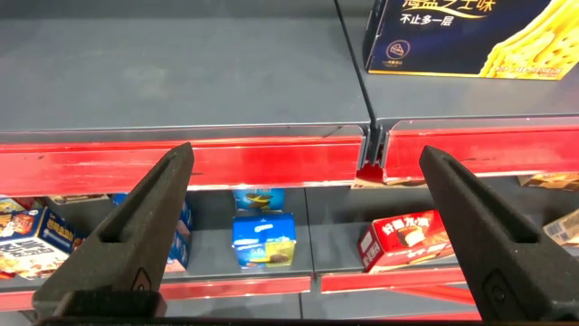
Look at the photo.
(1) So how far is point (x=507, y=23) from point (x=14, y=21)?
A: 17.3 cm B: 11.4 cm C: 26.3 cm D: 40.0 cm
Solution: D
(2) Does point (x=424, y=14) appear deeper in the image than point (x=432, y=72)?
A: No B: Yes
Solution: A
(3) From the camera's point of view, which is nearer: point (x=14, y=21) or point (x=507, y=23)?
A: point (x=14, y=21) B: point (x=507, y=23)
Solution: B
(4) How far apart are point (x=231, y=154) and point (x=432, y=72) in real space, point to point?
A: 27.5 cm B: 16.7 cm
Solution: B
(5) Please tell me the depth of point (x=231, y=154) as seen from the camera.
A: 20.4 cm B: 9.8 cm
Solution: A
